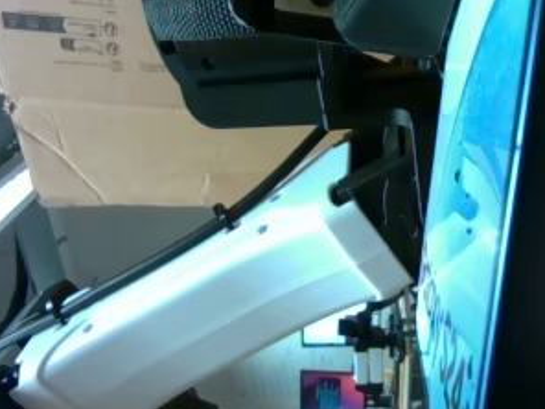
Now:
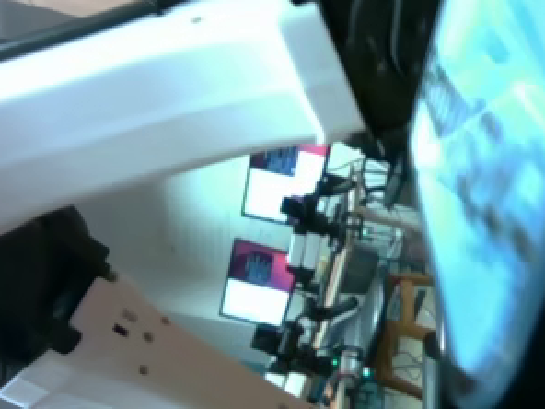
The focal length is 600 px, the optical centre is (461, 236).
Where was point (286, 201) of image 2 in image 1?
[342, 323]
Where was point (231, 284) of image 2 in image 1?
out of view
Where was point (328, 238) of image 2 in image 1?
[389, 349]
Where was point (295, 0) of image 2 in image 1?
moved
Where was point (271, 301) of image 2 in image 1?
out of view
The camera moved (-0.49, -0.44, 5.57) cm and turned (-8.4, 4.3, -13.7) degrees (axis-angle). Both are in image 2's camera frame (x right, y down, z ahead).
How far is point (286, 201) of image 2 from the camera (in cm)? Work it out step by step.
Match in image 1: (342, 323)
Lens distortion: small
Corrected for the turn = (342, 323) rotated by (8.4, -4.3, 13.7) degrees = (289, 200)
Parallax in x = 289 - 286 = 3 px, too small to triangulate
Depth ≈ 288.5 cm
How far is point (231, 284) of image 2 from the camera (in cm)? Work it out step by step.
Match in image 1: out of view, so can't triangulate
Depth ≈ 366.5 cm
